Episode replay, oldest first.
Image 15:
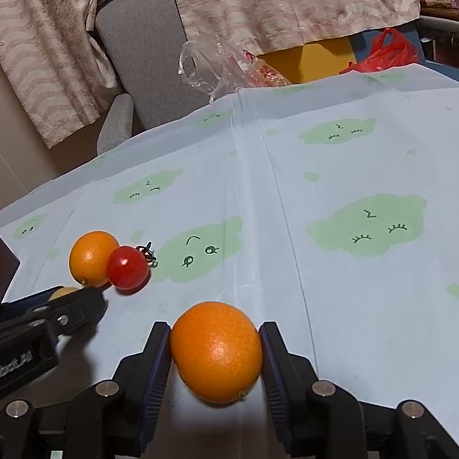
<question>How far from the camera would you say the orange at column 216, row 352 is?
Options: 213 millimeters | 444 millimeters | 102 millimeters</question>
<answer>102 millimeters</answer>
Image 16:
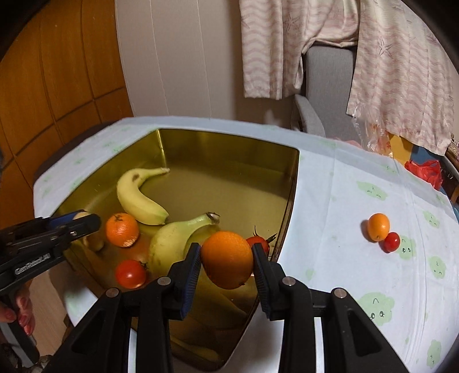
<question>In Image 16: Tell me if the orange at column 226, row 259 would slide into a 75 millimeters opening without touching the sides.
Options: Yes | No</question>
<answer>Yes</answer>
